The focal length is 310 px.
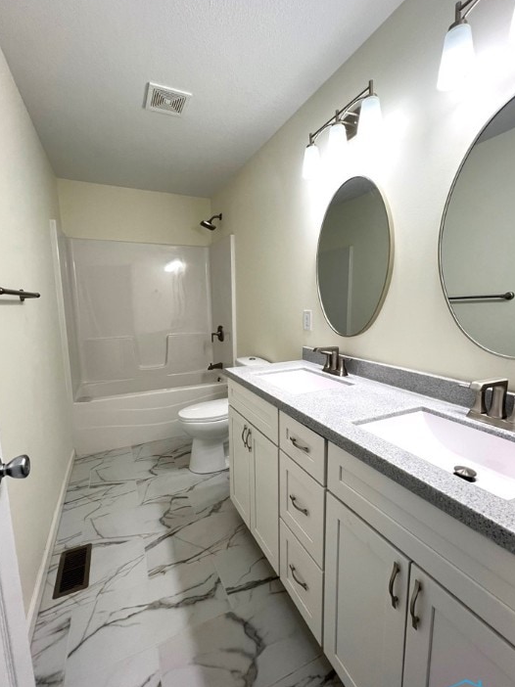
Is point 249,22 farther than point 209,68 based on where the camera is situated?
No

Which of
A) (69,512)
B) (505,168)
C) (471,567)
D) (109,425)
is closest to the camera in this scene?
(471,567)

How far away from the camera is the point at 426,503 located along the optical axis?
2.04ft

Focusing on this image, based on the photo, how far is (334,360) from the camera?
153 cm

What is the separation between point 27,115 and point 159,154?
2.60 feet

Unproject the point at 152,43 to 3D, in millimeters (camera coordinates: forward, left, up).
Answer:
(1353, 454, 1297)

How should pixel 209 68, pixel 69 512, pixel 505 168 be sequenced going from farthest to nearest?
pixel 69 512
pixel 209 68
pixel 505 168

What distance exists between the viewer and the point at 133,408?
268 cm

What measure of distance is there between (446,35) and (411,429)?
1.21m

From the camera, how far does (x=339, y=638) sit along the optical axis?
3.03ft

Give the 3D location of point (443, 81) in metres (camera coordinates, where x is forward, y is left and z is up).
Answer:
(0.99, -0.59, 0.83)

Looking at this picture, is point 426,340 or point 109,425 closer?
point 426,340

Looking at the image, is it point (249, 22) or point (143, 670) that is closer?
point (143, 670)

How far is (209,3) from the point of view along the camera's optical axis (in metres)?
1.18

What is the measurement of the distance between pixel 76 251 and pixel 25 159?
1.34m

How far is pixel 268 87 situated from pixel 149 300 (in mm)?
2278

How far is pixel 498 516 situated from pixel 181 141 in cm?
252

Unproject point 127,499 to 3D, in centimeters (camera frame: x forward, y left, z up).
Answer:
(197, 82, -99)

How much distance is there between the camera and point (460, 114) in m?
1.01

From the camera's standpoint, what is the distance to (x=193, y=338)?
3.56 metres

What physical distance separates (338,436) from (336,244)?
112 centimetres

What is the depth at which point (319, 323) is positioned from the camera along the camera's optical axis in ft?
5.81

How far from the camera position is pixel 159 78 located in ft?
5.12
